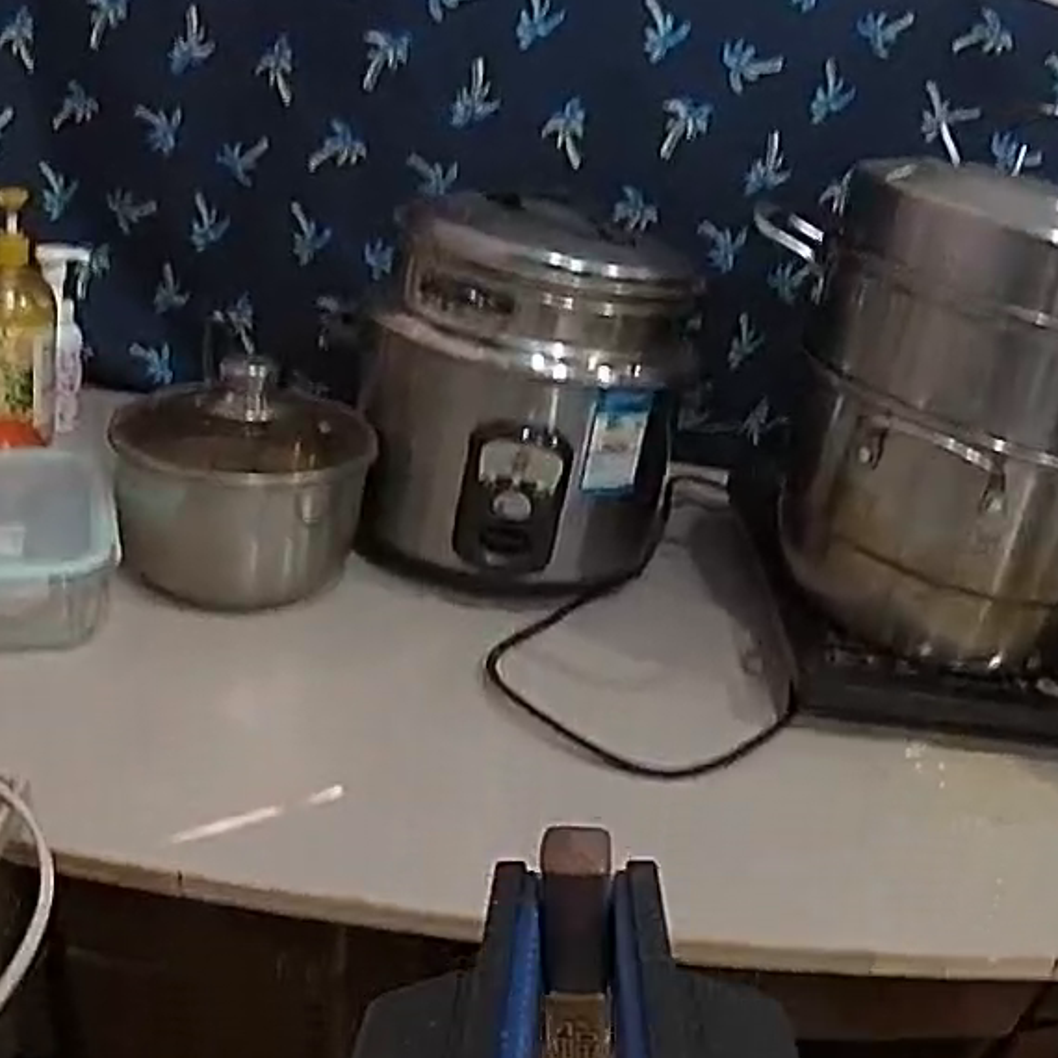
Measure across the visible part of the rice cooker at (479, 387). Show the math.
Actual span ~ 22.3 cm
Opposite edges: (365, 374), (677, 410)
Span in the image = sqrt((677 - 365)**2 + (410 - 374)**2) = 314 px
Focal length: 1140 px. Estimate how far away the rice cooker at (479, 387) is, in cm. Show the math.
Depth = focal length * actual span / span in the image = 1140 * 22.3 / 314 = 81.0 cm
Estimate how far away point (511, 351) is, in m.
0.743
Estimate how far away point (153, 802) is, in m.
0.568
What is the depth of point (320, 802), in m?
0.596
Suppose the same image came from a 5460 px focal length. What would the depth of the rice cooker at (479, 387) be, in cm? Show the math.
Depth = focal length * actual span / span in the image = 5460 * 22.3 / 314 = 387.8 cm
